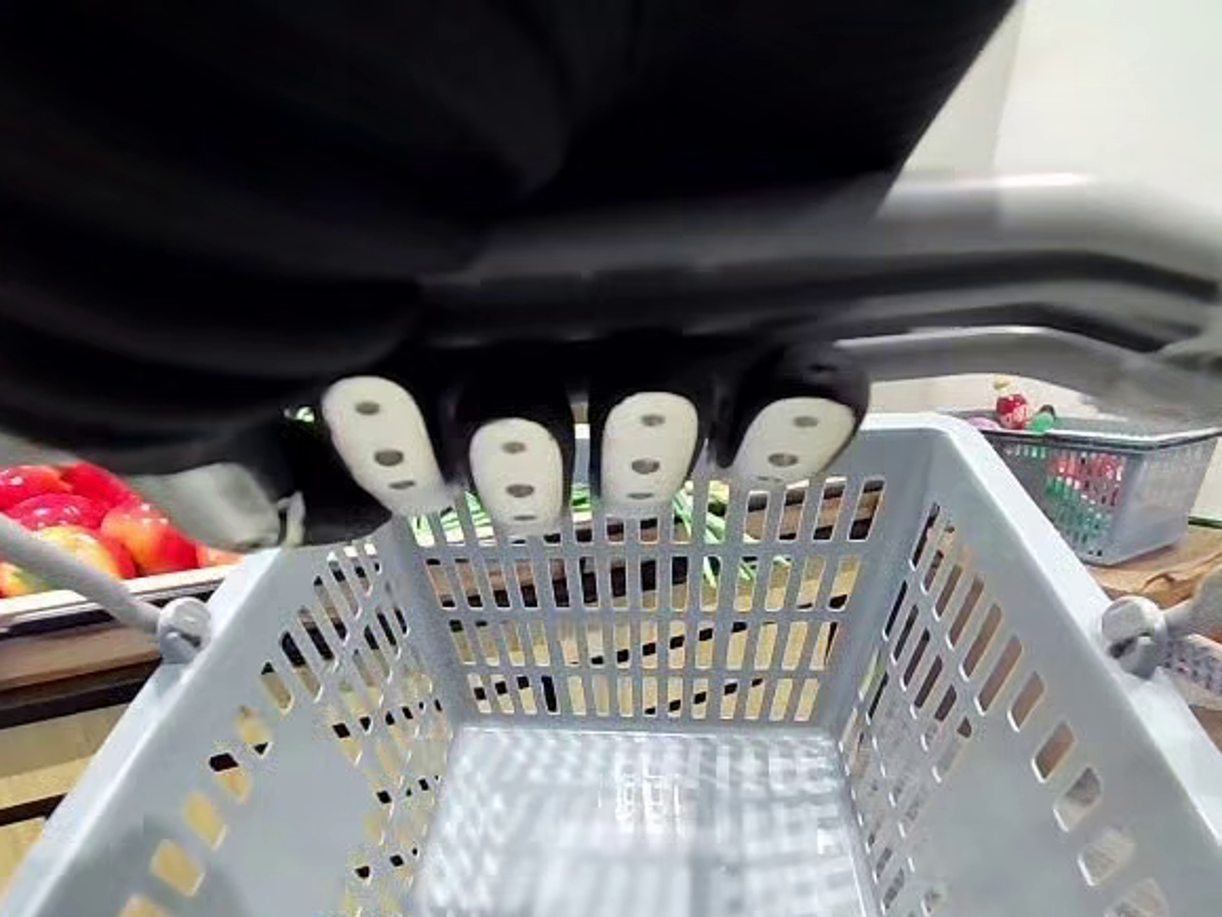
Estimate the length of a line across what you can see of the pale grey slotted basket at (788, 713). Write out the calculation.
True size ~ 24.2 cm
Endpoints: (127, 713), (1187, 713)
Size in the image = 1187 - 127 = 1060 px
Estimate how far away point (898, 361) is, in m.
0.073
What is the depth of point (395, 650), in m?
0.310
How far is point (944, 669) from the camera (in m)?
0.228
